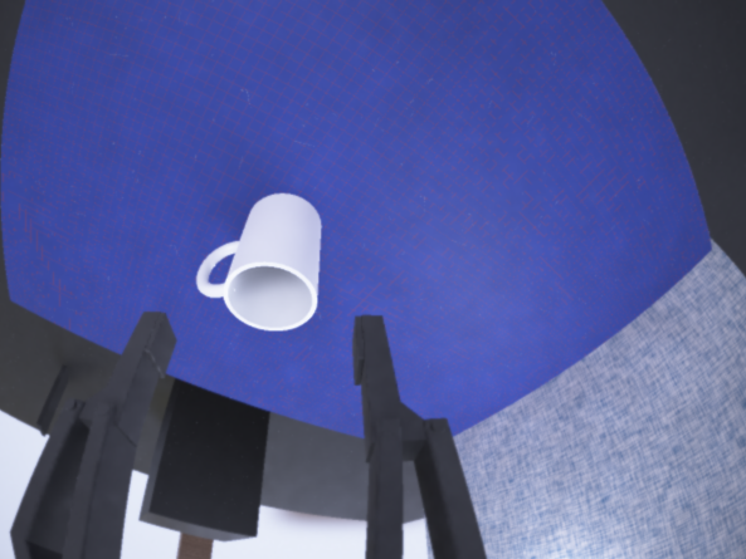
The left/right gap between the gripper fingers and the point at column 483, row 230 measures eighteen centimetres to the right.
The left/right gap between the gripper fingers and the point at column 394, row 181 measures eight centimetres to the right.
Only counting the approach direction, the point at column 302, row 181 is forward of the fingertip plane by nineteen centimetres.
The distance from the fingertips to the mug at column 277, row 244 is twelve centimetres.
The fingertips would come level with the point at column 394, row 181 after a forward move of nineteen centimetres.
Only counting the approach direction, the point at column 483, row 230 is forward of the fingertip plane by nineteen centimetres.
